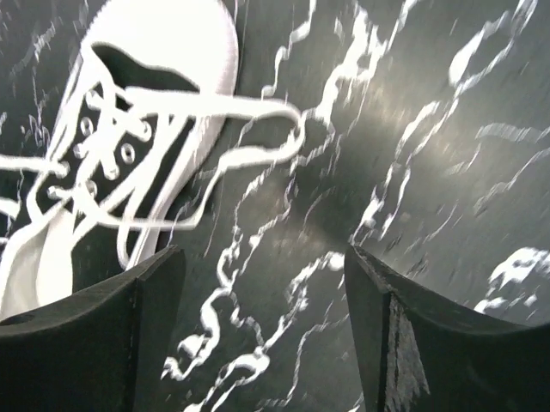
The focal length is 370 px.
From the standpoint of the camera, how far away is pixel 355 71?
0.219m

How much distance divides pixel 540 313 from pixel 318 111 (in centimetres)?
18.2

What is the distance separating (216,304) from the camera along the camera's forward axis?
0.269m

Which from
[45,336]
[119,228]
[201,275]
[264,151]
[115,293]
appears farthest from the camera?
[201,275]

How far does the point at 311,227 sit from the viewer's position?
0.796 feet

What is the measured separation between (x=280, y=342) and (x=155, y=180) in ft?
0.465

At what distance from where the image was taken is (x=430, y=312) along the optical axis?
0.077 m

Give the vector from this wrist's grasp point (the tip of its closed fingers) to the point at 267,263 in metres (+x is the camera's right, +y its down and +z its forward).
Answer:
(0.000, 0.020, 0.105)

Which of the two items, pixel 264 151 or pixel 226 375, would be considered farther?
pixel 226 375

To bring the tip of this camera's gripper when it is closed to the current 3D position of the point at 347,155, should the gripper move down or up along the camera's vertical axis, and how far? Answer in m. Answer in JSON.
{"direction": "up", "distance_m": 0.050}

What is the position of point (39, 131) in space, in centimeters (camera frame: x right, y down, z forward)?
(-17.4, -5.5, 27.7)

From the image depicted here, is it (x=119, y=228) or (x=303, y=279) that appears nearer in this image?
(x=119, y=228)

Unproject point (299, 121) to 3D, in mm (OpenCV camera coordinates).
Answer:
(15, -53, 232)

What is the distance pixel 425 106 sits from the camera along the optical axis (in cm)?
21.4

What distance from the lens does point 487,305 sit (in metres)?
0.226

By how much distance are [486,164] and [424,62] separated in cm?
6.9

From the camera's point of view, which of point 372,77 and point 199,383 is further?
point 199,383

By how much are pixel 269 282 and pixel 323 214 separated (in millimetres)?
62

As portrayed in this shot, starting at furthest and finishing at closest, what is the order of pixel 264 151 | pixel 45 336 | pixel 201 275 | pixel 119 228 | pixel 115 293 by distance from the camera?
pixel 201 275 > pixel 264 151 > pixel 119 228 > pixel 115 293 > pixel 45 336

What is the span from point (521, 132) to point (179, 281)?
0.650ft

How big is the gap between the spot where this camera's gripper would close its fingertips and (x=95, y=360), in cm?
8.1

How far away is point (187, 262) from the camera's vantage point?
0.268 metres

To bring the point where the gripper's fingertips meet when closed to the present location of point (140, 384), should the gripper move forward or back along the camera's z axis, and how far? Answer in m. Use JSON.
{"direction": "back", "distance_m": 0.050}

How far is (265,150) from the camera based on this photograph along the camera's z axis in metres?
0.240

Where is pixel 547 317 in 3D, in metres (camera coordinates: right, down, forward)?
(0.165, 0.067, 0.219)

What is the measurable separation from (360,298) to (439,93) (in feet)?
0.488

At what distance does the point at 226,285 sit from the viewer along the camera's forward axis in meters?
0.264
